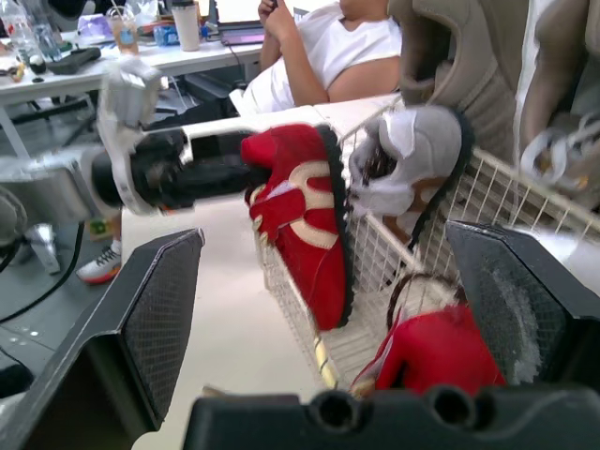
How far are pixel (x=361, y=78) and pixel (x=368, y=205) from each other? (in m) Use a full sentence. The direct distance between pixel (x=361, y=78) and pixel (x=368, y=205) works out to 0.778 meters.
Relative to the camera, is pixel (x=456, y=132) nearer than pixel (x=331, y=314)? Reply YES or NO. YES
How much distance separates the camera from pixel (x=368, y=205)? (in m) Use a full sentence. The photo places pixel (x=368, y=205) at a depth of 0.248 meters.
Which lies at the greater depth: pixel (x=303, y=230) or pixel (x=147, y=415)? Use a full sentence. In this photo, of pixel (x=303, y=230) and pixel (x=147, y=415), the more distant one is pixel (x=303, y=230).
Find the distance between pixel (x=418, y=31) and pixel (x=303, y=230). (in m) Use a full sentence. The Euclidean distance from pixel (x=418, y=31) to pixel (x=303, y=230) measures 0.160 meters.
